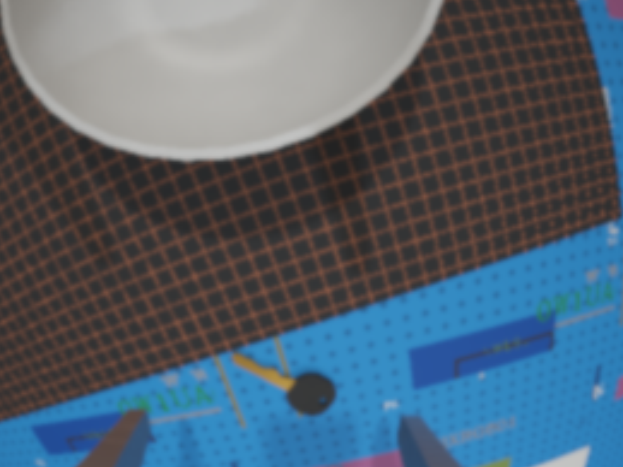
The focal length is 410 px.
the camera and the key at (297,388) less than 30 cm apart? Yep.
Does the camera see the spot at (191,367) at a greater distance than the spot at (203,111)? Yep.
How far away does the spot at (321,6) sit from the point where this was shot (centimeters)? Close to 14.0 cm.
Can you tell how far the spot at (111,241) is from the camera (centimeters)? 16.0 cm, roughly.
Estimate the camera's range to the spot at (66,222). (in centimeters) Around 15.6 cm.
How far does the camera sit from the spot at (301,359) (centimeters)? Looks like 17.8 cm.
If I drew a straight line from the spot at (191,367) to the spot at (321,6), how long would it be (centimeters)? I'd say 16.1 cm.
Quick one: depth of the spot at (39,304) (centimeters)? Roughly 16.4 cm.
